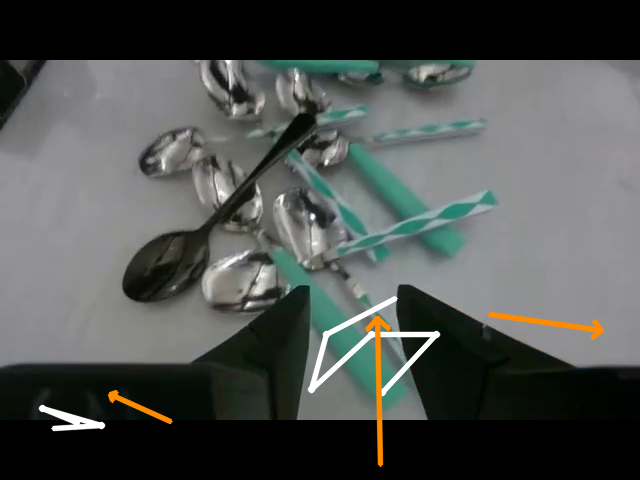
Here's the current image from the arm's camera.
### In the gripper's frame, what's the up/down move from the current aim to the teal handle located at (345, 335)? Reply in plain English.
Viewed through the wrist-mounted camera, the teal handle located at (345, 335) is displaced vertically from the gripper's boresight by 5.6 centimetres down.

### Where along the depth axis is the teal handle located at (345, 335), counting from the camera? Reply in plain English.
From the look of it, the teal handle located at (345, 335) is 17.9 centimetres from the camera.

